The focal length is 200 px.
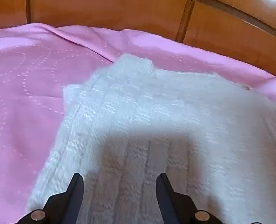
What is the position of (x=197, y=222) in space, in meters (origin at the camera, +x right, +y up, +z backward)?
(0.026, -0.046, -0.071)

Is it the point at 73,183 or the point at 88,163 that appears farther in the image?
the point at 88,163

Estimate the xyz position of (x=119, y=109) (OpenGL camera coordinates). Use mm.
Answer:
(-17, 2, -182)

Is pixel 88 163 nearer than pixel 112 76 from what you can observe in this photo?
Yes

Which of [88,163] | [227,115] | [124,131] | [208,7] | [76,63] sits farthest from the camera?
[208,7]

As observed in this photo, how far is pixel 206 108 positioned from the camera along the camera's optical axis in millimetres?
211

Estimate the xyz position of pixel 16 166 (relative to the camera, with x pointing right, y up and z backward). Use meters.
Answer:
(-0.113, -0.050, -0.153)

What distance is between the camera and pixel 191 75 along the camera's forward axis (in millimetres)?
269

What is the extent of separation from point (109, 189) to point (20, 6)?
496 mm

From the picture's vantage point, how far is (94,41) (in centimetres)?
33.7

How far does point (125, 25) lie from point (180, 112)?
329 mm

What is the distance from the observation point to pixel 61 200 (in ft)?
0.266

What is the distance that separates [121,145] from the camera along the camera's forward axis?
0.514ft

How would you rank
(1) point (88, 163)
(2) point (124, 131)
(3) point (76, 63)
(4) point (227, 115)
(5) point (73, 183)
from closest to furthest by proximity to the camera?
1. (5) point (73, 183)
2. (1) point (88, 163)
3. (2) point (124, 131)
4. (4) point (227, 115)
5. (3) point (76, 63)

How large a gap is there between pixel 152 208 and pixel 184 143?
0.066 m

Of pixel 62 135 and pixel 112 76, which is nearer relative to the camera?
pixel 62 135

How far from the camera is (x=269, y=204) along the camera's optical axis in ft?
0.434

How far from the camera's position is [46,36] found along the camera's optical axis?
0.355m

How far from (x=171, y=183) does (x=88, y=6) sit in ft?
1.402

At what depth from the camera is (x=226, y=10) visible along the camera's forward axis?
0.399m

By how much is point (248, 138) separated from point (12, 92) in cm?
29.4

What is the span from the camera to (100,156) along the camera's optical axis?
145 millimetres

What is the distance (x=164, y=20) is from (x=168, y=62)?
0.450 feet
